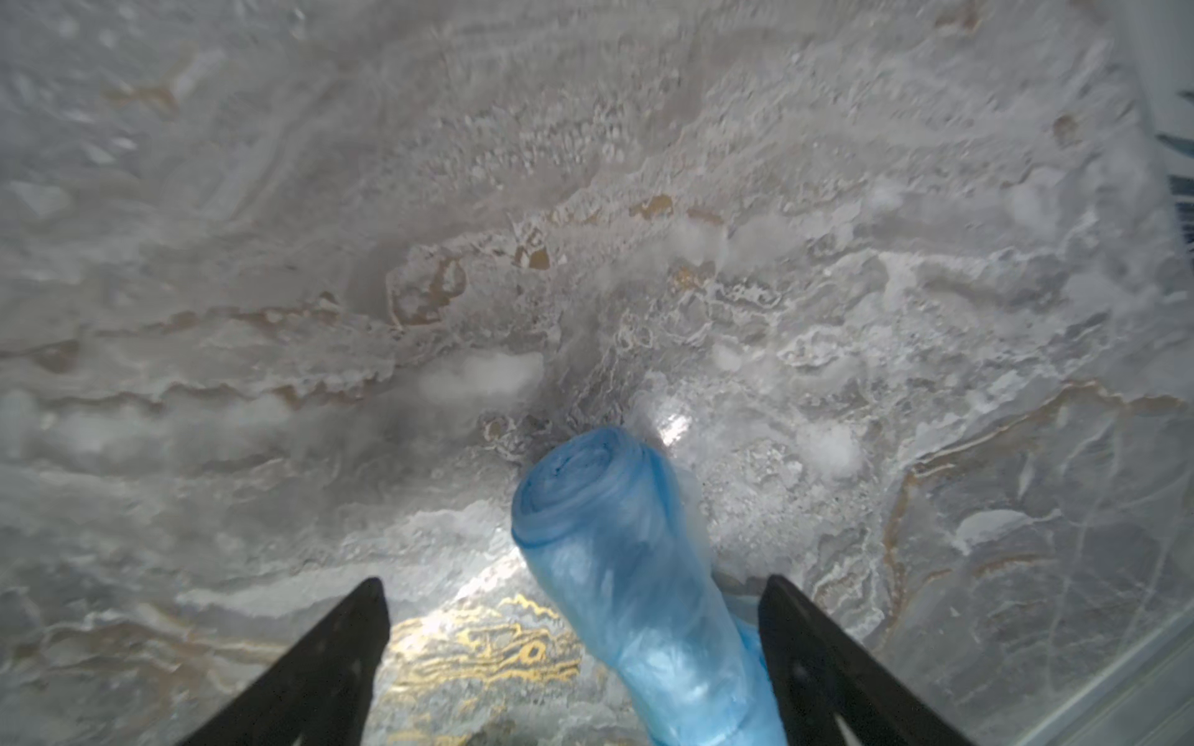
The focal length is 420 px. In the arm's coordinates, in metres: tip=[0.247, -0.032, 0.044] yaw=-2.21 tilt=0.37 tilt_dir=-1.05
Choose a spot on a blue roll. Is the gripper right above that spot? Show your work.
Blue roll: at (603, 539)
Spot straight below the gripper: (578, 589)
Gap right in the image ≈ 0.006 m
Gap up in the image ≈ 0.011 m
Image right, in the arm's axes = (cos(yaw), sin(yaw)) = (cos(-2.21), sin(-2.21)) = (-0.597, -0.803)
Image up, in the arm's axes = (-sin(yaw), cos(yaw)) = (0.803, -0.597)
Move = gap right * image right + gap up * image up = 0.006 * (-0.597, -0.803) + 0.011 * (0.803, -0.597) = (0.005, -0.011) m
New position = tip + move = (0.247, -0.032) + (0.005, -0.011) = (0.252, -0.043) m
Length of the move = sqrt(0.005^2 + (-0.011)^2) = 0.012 m
Lined up (within 0.02 m)? 0.012 < 0.02, so yes
